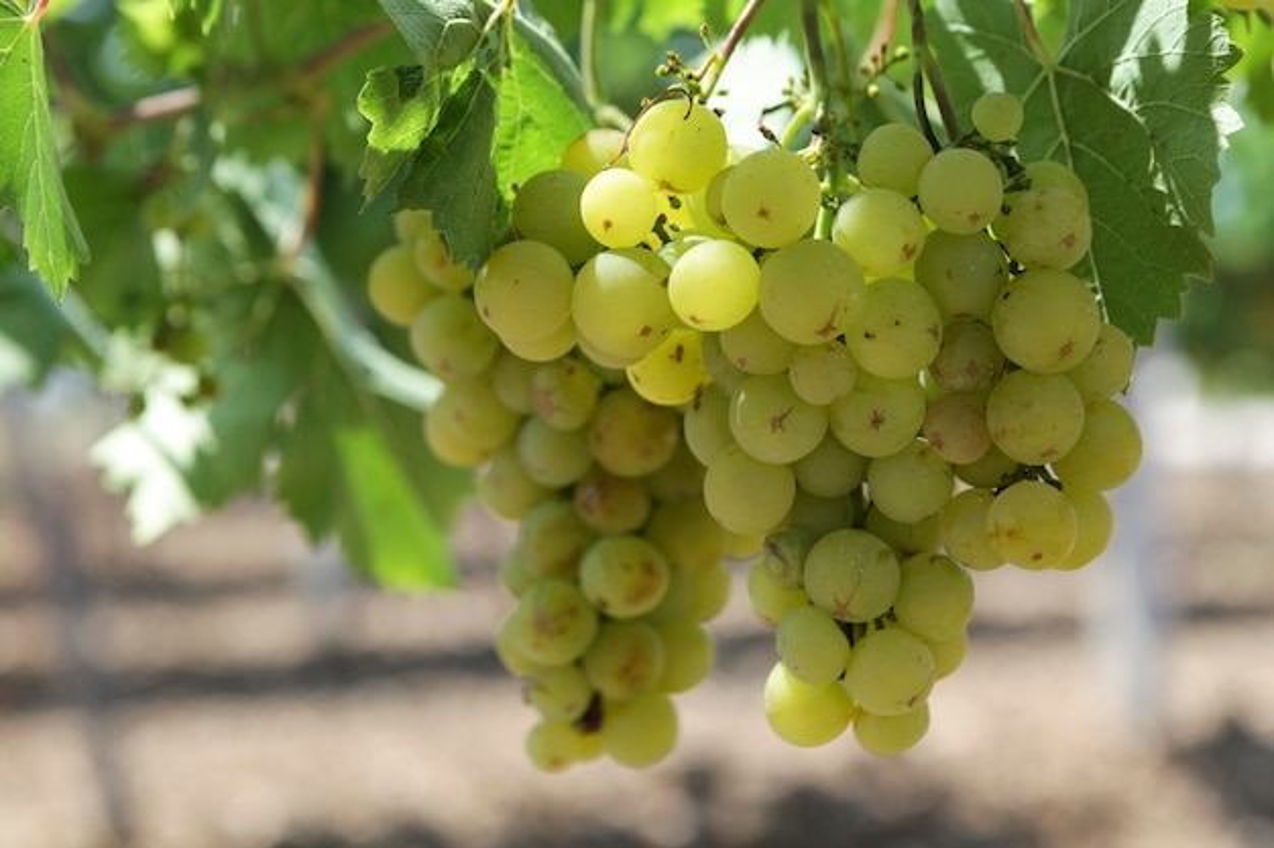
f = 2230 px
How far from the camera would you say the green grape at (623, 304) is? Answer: 16.5 inches
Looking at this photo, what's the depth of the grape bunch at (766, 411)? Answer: 16.8 inches
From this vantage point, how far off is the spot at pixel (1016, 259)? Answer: 16.7 inches
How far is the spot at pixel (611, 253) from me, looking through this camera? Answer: 16.8 inches
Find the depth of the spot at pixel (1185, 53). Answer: 17.6 inches
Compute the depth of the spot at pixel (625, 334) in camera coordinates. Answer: 16.5 inches
